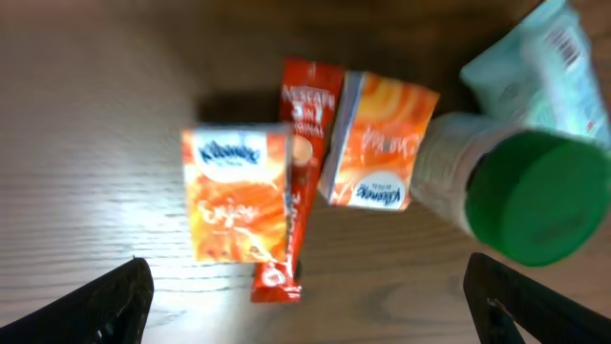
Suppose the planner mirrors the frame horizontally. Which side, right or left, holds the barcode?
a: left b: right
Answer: a
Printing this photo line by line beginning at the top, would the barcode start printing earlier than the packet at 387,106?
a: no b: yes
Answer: b
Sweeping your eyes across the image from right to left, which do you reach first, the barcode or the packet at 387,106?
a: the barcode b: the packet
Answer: a
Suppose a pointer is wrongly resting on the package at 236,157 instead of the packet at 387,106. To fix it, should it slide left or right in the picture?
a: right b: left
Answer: a
